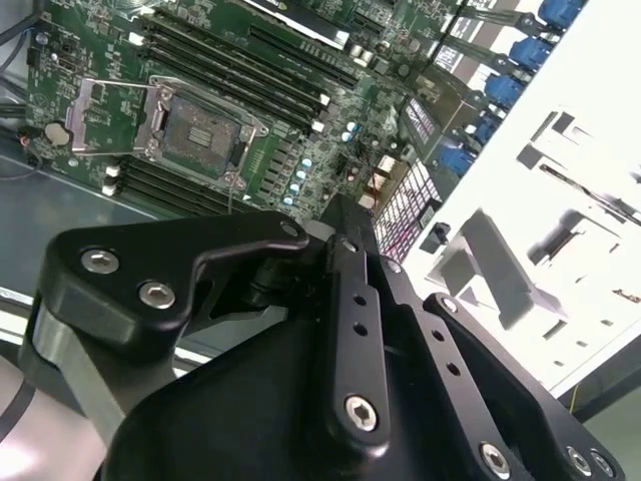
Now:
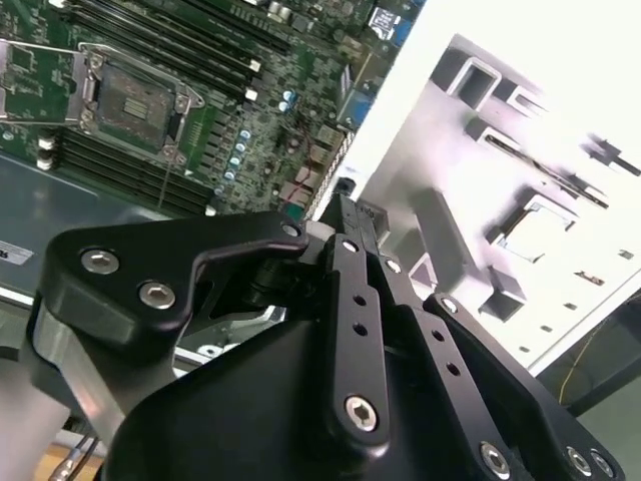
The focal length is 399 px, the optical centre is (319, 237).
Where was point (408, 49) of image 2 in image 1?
[517, 110]
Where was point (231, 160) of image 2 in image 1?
[291, 186]
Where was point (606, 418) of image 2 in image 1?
[615, 421]
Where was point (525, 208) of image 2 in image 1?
[571, 232]
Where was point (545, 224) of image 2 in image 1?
[590, 246]
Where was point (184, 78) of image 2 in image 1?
[251, 109]
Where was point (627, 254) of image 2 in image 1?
out of view
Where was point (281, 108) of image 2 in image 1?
[344, 138]
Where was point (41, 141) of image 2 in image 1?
[108, 169]
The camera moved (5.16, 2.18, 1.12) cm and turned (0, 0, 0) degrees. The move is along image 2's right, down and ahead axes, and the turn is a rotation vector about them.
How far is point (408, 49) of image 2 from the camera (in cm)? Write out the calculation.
In image 1: (517, 110)
Lens distortion: small
With the camera's turn undone = (517, 110) rotated by (0, 0, 0) degrees = (517, 110)
Parallax in x = 517 - 408 = 109 px
Pixels from centre = 517 - 319 = 198 px
Depth = (focal length × move right - pixels from centre × move ahead) / parallax = (399 × 5.16 - 198 × 1.12) / 109 = (2058.84 - 221.76) / 109 = 1837.08 / 109 = 16.9 cm
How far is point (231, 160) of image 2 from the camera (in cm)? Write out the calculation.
In image 1: (291, 186)
Lens distortion: small
With the camera's turn undone = (291, 186) rotated by (0, 0, 0) degrees = (291, 186)
Parallax in x = 291 - 231 = 60 px
Pixels from centre = 291 - 319 = -28 px
Depth = (focal length × move right - pixels from centre × move ahead) / parallax = (399 × 5.16 - (-28) × 1.12) / 60 = (2058.84 - (-31.36)) / 60 = 2090.2 / 60 = 34.8 cm
